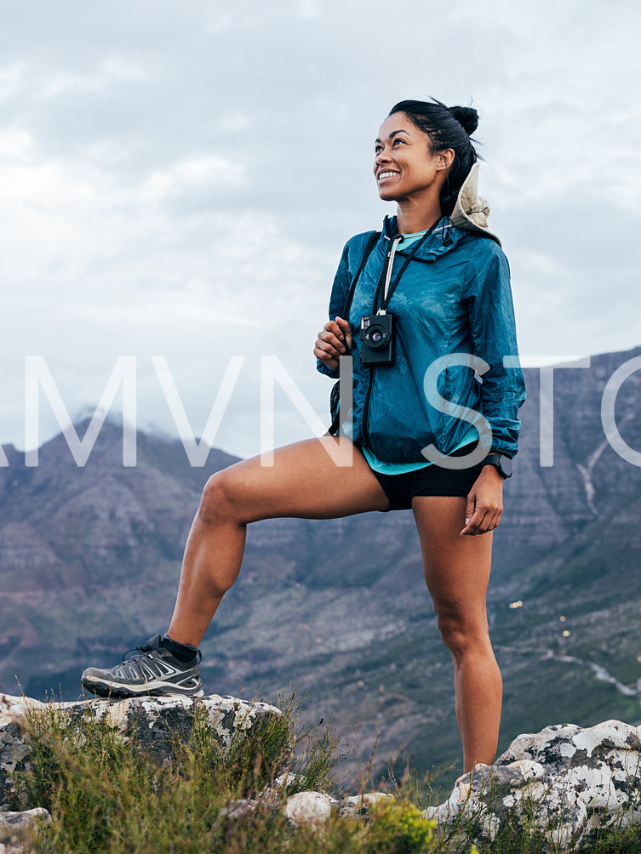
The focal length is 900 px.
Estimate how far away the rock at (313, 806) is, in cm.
303.1
